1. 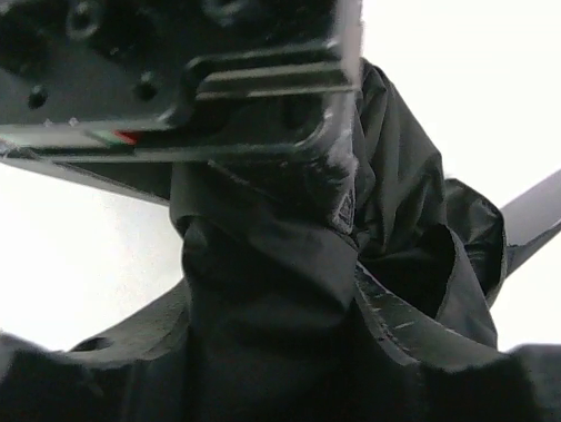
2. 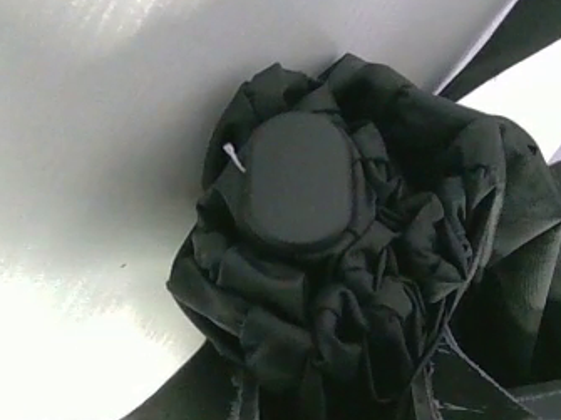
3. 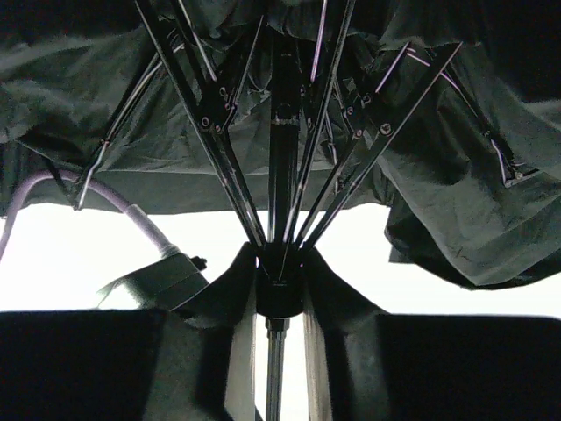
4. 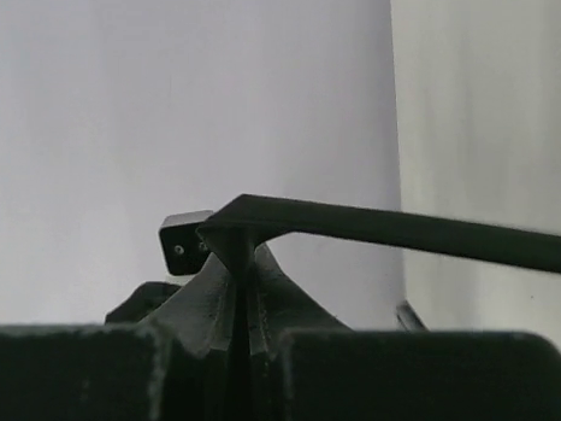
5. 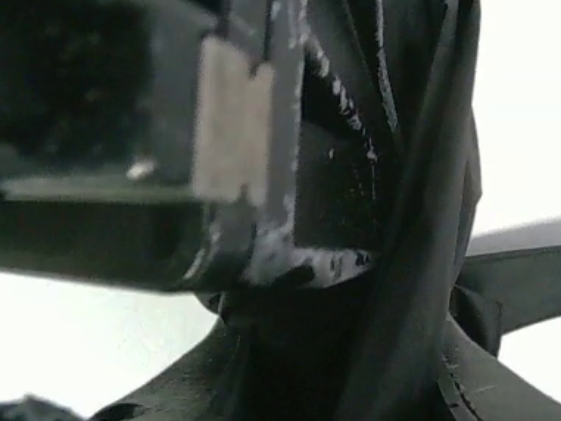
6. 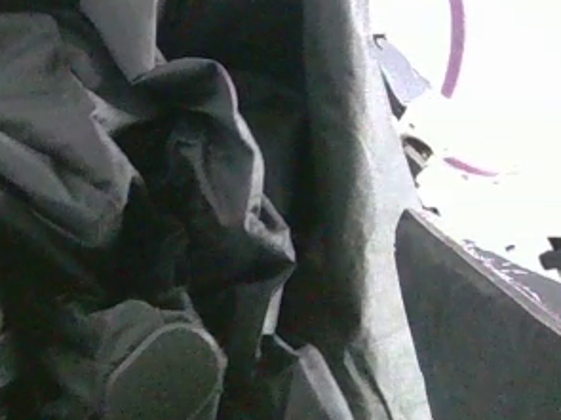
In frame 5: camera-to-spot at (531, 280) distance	18cm
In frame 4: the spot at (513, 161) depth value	39cm
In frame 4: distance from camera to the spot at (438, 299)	63cm
